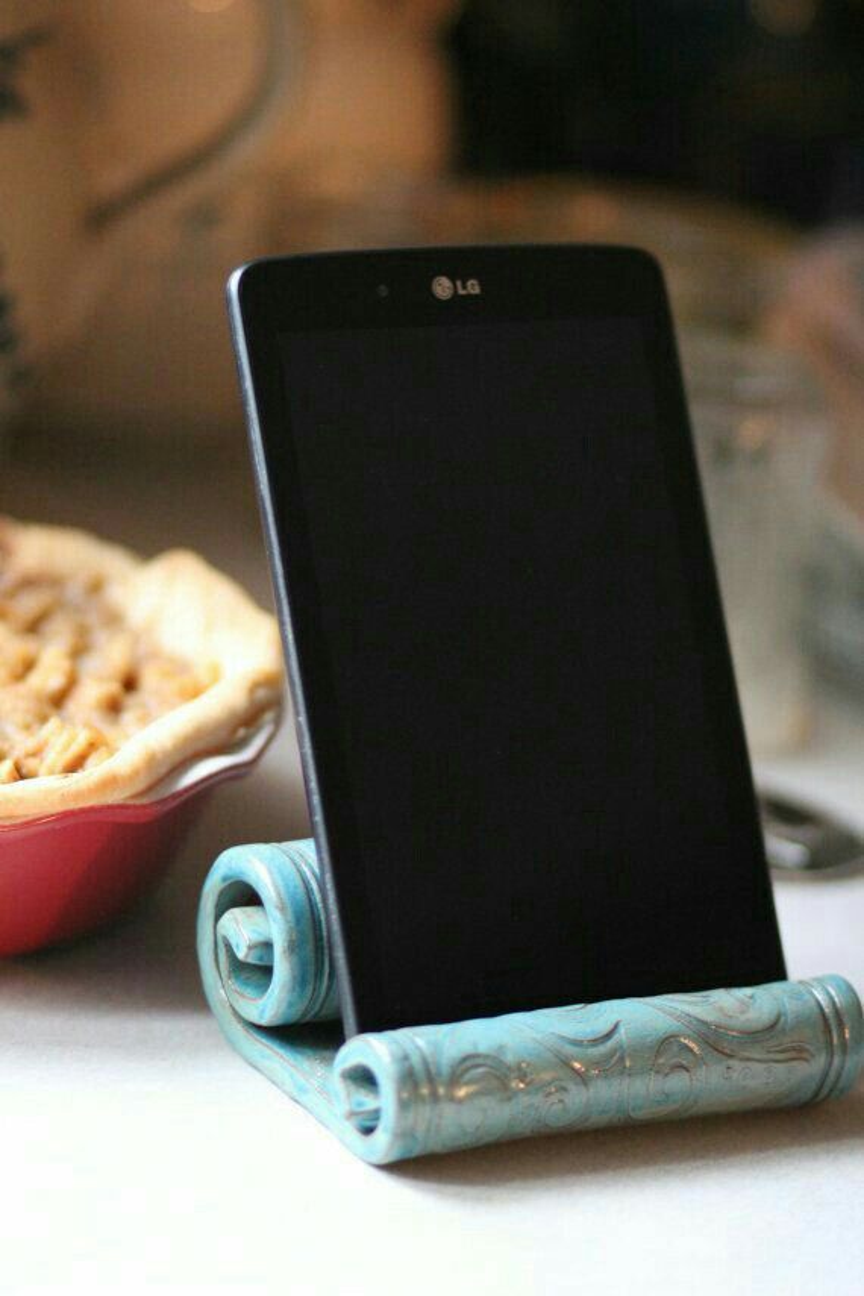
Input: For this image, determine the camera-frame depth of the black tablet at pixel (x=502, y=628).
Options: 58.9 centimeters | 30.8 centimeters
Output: 58.9 centimeters
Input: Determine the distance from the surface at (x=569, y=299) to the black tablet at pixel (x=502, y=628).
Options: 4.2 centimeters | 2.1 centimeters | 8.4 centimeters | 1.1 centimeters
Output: 8.4 centimeters
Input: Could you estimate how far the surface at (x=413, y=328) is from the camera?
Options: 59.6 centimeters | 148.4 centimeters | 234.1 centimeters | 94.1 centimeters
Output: 59.6 centimeters
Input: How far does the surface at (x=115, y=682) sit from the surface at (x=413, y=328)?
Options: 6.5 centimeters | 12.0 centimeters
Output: 12.0 centimeters
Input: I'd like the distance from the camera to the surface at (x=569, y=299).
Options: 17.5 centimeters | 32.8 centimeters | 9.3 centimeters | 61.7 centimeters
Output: 61.7 centimeters
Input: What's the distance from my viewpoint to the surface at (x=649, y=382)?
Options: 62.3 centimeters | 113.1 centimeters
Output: 62.3 centimeters
